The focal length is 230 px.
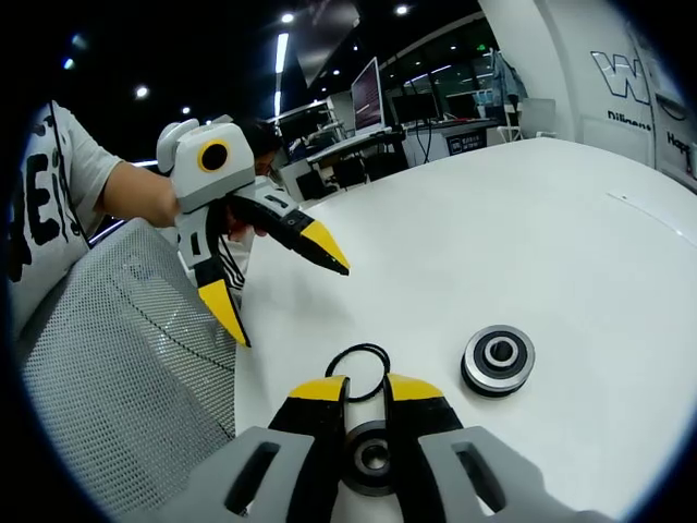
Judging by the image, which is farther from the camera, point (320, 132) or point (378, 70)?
point (320, 132)

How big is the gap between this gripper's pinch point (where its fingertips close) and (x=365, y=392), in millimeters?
16

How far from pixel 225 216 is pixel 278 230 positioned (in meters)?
0.07

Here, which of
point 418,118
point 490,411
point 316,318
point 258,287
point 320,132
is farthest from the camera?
point 320,132

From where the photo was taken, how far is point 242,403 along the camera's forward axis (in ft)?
0.46

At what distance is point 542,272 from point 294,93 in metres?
4.97

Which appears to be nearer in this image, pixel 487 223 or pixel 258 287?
pixel 487 223

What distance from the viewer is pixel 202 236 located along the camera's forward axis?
0.15 meters

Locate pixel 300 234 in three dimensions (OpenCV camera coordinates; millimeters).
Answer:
(-45, -25, 171)

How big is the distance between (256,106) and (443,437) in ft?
16.10

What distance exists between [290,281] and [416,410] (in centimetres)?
22.6

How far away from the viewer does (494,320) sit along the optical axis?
0.448 ft

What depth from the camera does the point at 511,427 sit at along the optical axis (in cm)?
7.6

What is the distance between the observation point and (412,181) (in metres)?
0.45

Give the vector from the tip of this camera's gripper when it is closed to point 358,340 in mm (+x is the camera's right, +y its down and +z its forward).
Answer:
(-4, -8, 39)

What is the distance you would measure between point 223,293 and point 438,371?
0.14m

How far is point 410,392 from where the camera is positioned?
0.274ft

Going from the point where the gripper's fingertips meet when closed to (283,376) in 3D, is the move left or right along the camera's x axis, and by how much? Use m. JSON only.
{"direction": "left", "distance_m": 0.061}

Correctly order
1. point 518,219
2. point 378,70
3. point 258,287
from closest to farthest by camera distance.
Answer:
point 518,219 < point 258,287 < point 378,70

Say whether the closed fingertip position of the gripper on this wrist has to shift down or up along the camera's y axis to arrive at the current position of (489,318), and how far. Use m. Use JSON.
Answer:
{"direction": "up", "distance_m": 0.026}

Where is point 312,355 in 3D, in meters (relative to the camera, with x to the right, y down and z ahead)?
(-0.036, 0.068, 0.165)

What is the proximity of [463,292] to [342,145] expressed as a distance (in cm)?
58.3

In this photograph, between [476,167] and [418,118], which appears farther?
[418,118]

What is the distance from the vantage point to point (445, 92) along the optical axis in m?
2.72

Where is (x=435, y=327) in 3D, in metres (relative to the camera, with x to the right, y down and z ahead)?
(0.054, 0.042, 0.152)

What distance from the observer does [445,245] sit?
229 mm

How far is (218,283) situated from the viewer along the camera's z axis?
131 mm
